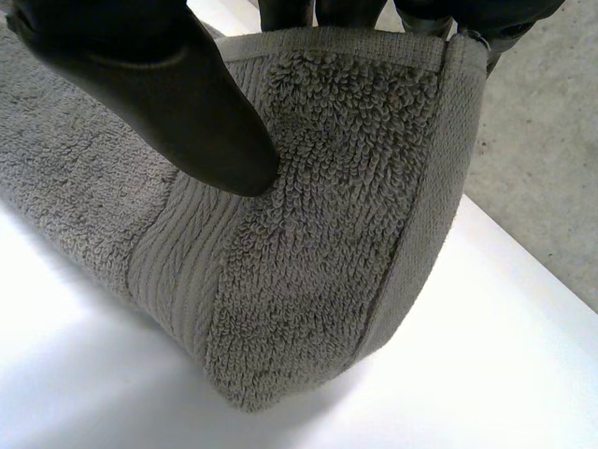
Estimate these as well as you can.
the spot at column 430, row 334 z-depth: 34.4cm.
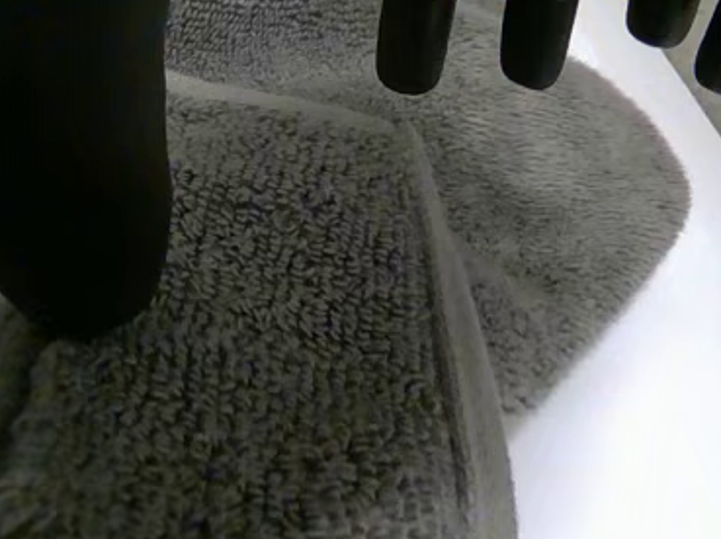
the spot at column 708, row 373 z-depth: 34.0cm.
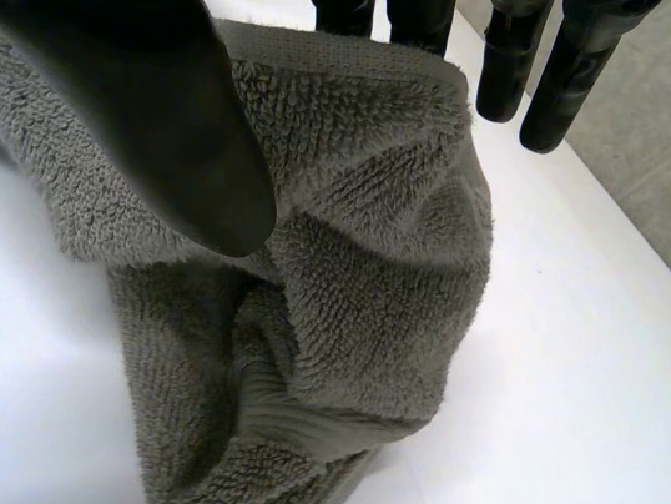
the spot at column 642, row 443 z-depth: 38.7cm.
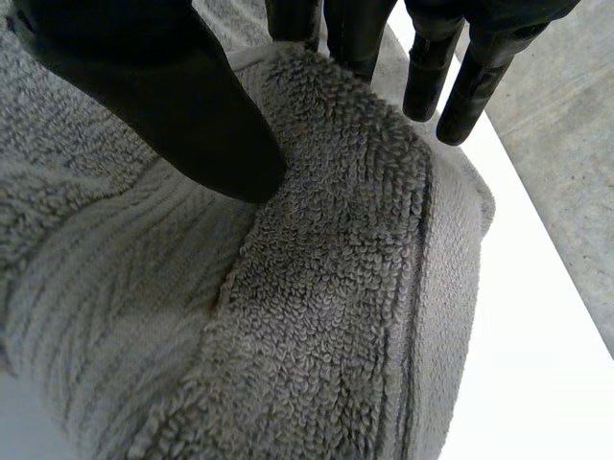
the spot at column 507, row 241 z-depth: 40.4cm.
